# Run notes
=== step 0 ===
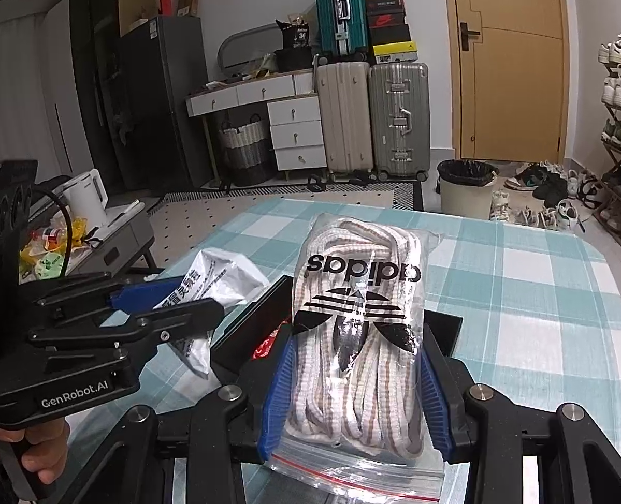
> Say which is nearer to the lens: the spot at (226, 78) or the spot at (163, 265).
The spot at (163, 265)
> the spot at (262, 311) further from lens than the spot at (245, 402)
Yes
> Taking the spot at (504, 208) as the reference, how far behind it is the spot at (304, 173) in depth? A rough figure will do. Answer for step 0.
1.0 m
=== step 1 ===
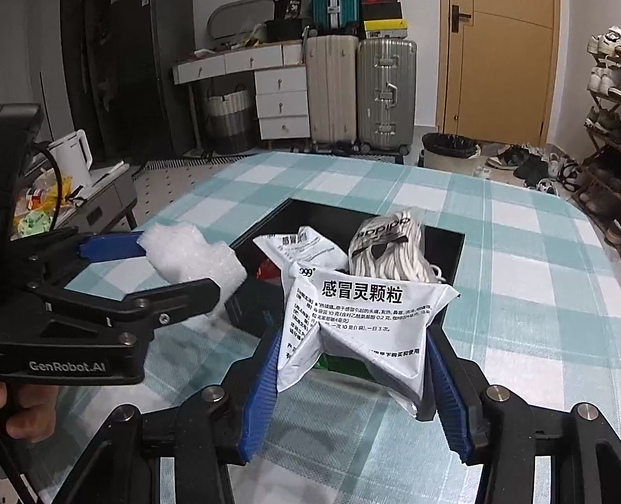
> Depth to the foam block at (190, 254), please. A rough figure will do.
0.2 m
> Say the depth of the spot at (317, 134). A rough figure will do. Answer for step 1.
2.0 m
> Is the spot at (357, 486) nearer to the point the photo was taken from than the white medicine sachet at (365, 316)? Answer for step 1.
No
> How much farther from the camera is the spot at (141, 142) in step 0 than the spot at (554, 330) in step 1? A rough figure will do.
2.0 m
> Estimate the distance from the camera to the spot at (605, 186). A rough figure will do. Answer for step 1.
1.0 m
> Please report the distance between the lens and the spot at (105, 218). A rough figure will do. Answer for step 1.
1.0 m
